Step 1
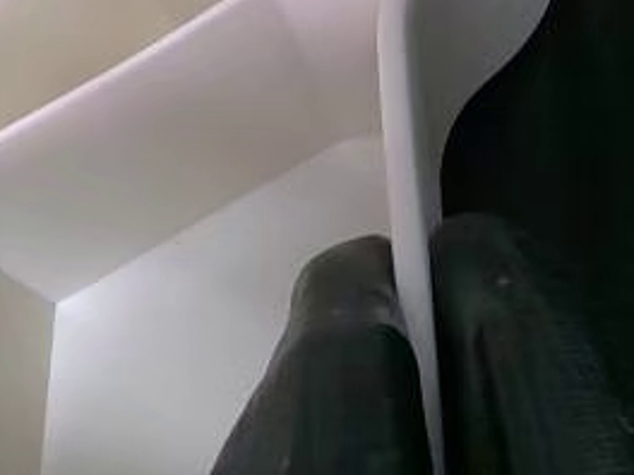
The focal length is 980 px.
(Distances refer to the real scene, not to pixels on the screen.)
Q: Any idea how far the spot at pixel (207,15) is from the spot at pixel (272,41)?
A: 0.9 cm
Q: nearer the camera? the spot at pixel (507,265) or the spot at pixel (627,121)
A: The spot at pixel (507,265)
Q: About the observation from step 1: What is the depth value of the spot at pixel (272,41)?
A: 11.8 cm
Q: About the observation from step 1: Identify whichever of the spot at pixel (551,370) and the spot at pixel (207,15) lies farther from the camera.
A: The spot at pixel (207,15)
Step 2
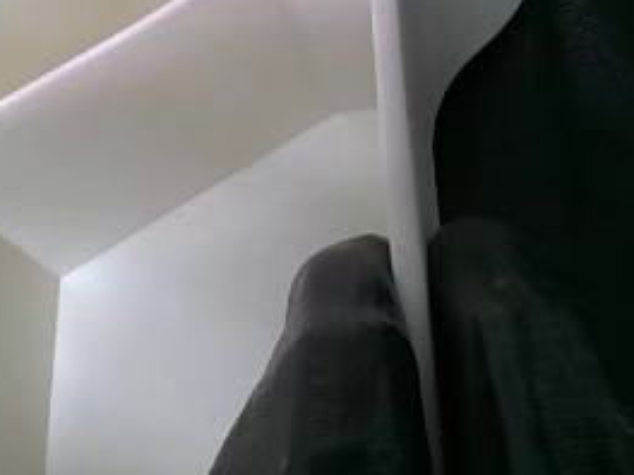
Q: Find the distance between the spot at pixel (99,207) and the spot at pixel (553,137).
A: 6.4 cm
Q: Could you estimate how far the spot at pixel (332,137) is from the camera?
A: 13.8 cm
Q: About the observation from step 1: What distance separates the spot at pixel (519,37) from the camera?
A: 13.5 cm
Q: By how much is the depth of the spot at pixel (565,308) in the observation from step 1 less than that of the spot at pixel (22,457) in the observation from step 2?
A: 5.7 cm
